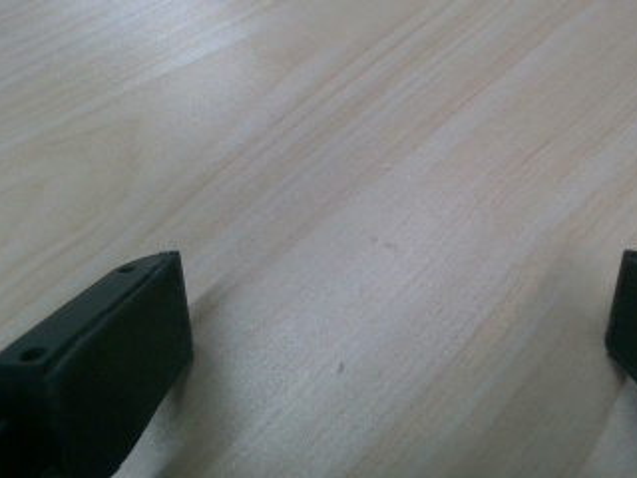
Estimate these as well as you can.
Query: the point at (12, 253) or the point at (150, 44) nearer to camera
Answer in a sentence.
Result: Comparing the point at (12, 253) with the point at (150, 44), the nearer to the camera is the point at (12, 253).
Query: How far are the desk at (351, 150) and the point at (12, 253) from each other? Answer in a sentence.
Result: As the crow flies, the desk at (351, 150) to the point at (12, 253) is 9.1 cm.
Query: How much distance lies between the point at (614, 377) and the point at (628, 449), point to point? Answer in a sentence.
Result: The vector from the point at (614, 377) to the point at (628, 449) has a length of 1.4 cm.
Query: In this picture, how far from the camera is the desk at (351, 150)? Answer in a sentence.
Result: The depth of the desk at (351, 150) is 12.2 cm.
